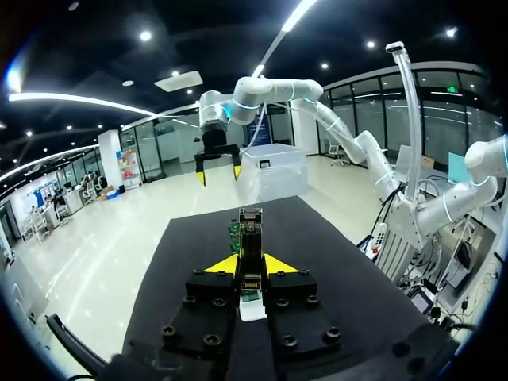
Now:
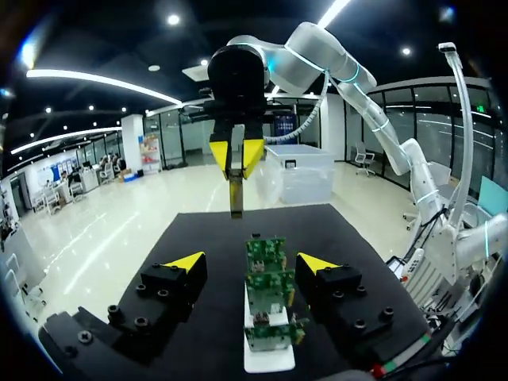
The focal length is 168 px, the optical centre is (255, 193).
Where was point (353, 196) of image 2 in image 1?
[329, 187]
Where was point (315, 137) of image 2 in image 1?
[288, 135]
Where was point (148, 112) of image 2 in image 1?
[123, 126]
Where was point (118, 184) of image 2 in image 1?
[102, 202]
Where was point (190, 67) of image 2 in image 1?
[162, 79]
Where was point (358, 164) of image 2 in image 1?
[332, 156]
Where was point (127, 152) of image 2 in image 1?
[106, 168]
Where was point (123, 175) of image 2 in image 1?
[105, 193]
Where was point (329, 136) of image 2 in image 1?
[302, 133]
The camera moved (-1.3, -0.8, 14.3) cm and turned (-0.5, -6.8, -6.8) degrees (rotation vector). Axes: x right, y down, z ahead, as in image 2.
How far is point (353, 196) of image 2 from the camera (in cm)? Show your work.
Match in image 1: (329, 187)
Lens distortion: too large to triangulate
Depth by eye ≈ 269.2 cm
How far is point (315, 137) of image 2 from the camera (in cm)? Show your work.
Match in image 1: (288, 135)
Lens distortion: too large to triangulate
Depth by eye ≈ 507.5 cm
